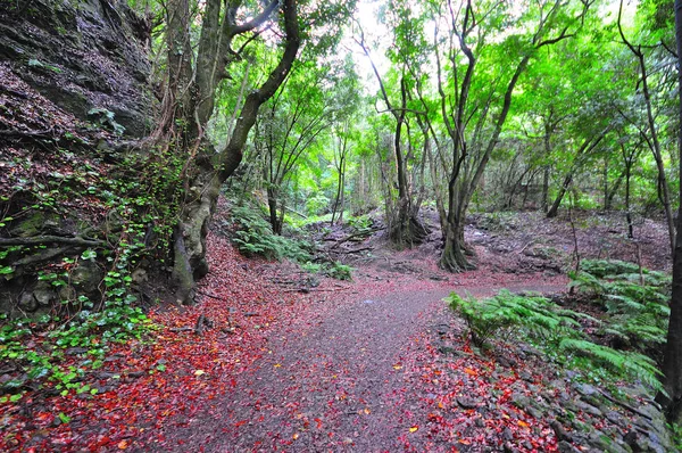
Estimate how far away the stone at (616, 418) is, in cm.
345.8
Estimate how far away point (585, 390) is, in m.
4.023
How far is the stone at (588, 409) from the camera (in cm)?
353.9
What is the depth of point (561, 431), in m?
2.878
